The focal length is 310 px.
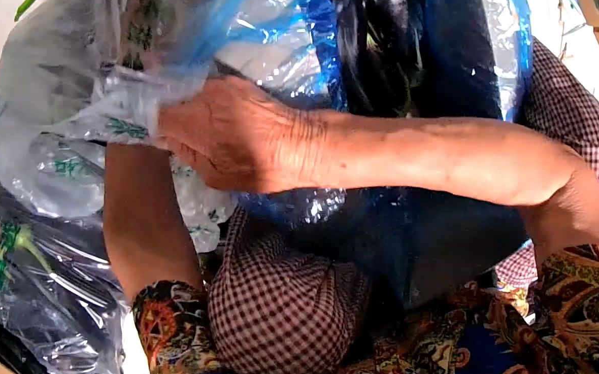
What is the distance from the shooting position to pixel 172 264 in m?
0.261

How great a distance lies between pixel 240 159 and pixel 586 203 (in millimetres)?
249

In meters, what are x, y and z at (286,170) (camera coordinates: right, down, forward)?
(-0.008, -0.010, 0.196)

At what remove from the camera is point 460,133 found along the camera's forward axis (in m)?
0.189

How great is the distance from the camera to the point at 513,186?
18.3cm

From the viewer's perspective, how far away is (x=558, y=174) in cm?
17.0

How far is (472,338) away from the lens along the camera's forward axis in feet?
0.670

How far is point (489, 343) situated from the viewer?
0.190 m

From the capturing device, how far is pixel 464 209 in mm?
275

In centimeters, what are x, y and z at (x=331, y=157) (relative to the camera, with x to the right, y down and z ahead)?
(2.0, -1.8, 19.4)

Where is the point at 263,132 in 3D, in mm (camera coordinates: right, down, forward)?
(-23, -33, 189)

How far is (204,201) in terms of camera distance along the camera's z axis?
34.4 cm

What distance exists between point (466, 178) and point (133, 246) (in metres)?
0.275

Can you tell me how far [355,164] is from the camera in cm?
19.4

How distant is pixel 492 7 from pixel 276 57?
21.0 centimetres
